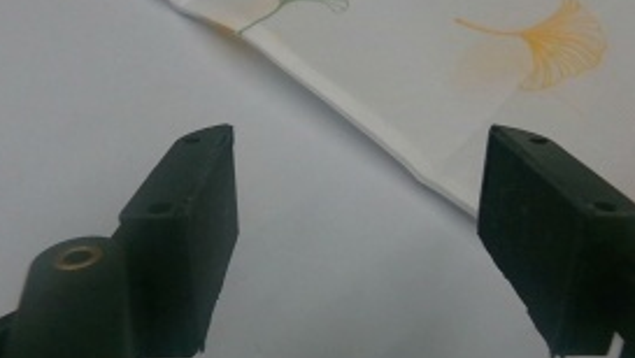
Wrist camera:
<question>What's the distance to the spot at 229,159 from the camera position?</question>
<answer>about 104 millimetres</answer>
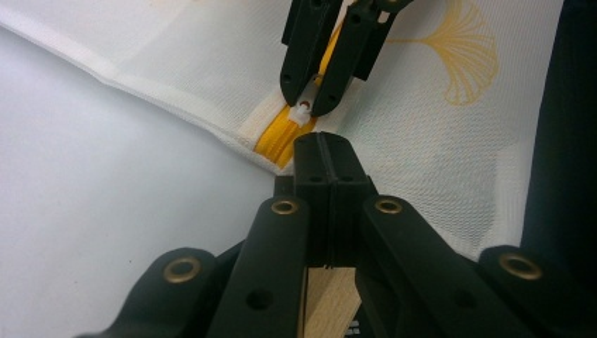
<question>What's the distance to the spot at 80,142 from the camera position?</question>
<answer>about 115 millimetres</answer>
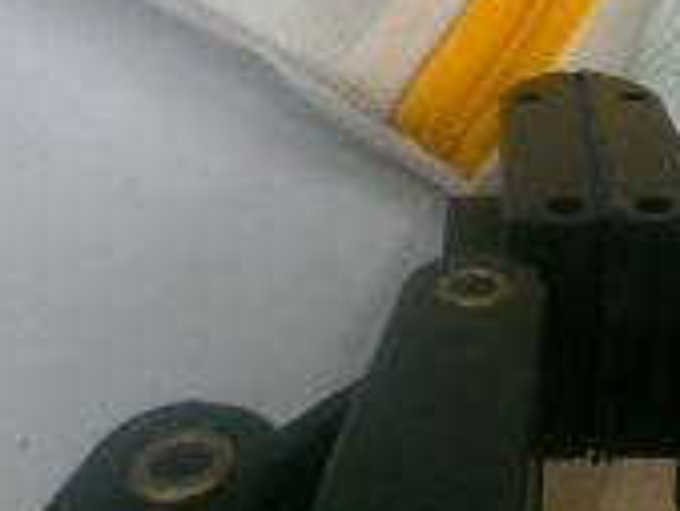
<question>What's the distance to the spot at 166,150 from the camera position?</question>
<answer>about 116 millimetres</answer>
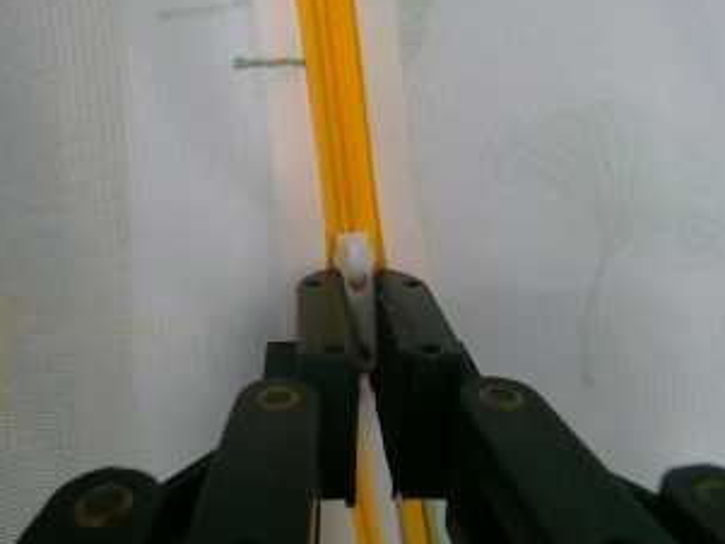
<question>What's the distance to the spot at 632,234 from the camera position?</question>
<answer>about 124 millimetres</answer>
